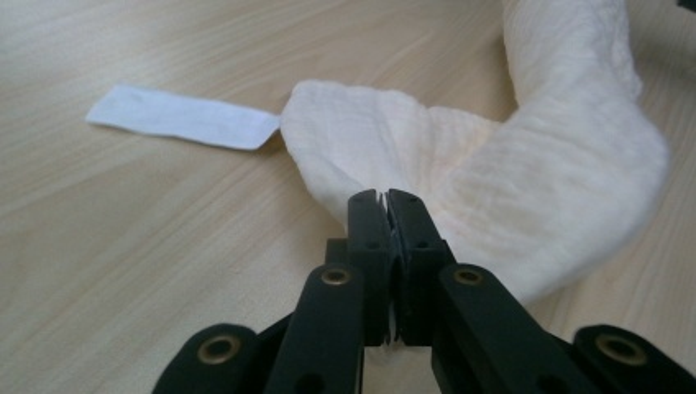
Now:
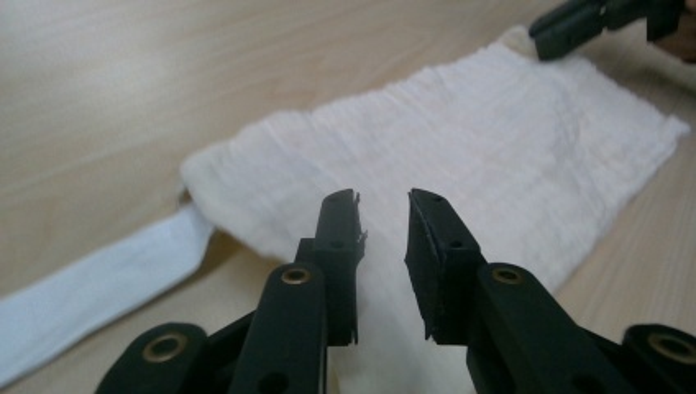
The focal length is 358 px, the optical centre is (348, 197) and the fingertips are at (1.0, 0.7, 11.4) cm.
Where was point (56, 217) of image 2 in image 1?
[30, 254]
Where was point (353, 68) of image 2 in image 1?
[355, 66]
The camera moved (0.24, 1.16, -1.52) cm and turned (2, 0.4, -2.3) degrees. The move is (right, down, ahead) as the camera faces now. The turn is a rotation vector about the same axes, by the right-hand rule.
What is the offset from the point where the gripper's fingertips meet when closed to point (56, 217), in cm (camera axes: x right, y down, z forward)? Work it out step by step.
Same point in image 1: (30, 254)
Lens distortion: small
Without the rotation = (30, 254) rotated by (-2, -0.4, 2.3) degrees = (21, 254)
Shift in y = 254 - 217 = 37 px
Pixels from centre = 254 - 197 = 57 px
Depth = (focal length * move down - pixels from centre * move ahead) / shift = (358 * 1.16 - 57 * (-1.52)) / 37 = (415.28 - (-86.64)) / 37 = 501.92 / 37 = 13.6 cm
Right of the camera = (x - centre x) * depth / focal length = (56 - 348) * 13.6 / 358 = -11.1 cm
Down from the camera = (y - centre y) * depth / focal length = (217 - 197) * 13.6 / 358 = 0.8 cm
From the fingertips = (right, down, depth) - fingertips = (-11.1, 0.8, 13.6) - (1.0, 0.7, 11.4) = (-12.1, 0.1, 2.2) cm
Between the fingers? no
